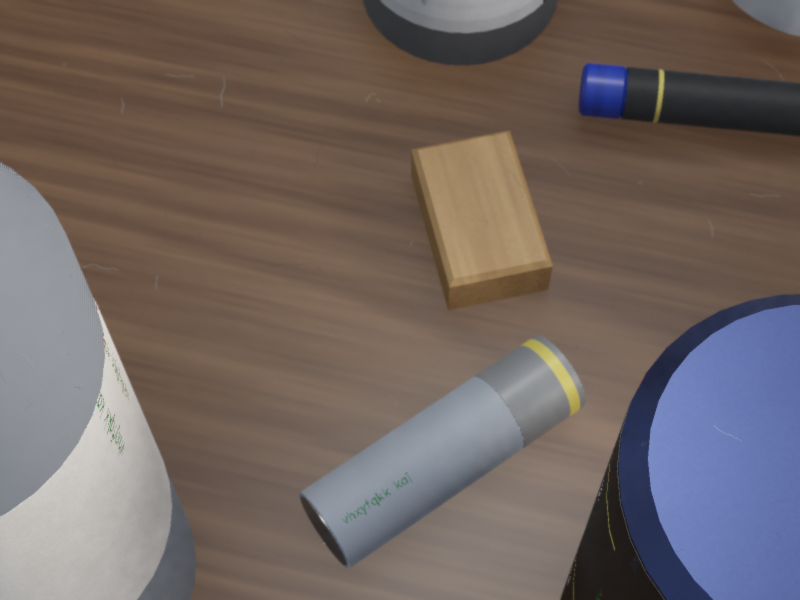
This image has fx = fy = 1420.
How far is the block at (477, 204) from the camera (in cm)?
38.1
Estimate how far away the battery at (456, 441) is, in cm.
33.3
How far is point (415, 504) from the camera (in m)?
0.326
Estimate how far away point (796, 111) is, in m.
0.380
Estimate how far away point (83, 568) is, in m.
0.259
